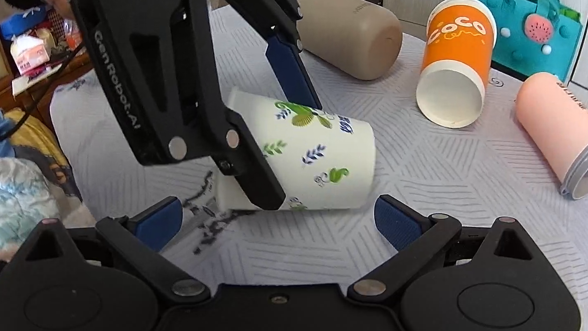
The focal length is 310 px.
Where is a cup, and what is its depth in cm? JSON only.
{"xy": [316, 160], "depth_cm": 14.5}
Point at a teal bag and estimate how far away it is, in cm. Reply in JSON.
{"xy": [530, 28], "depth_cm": 49.9}
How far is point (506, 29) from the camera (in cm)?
56.8
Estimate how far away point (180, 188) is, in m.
0.199
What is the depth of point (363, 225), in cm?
17.0
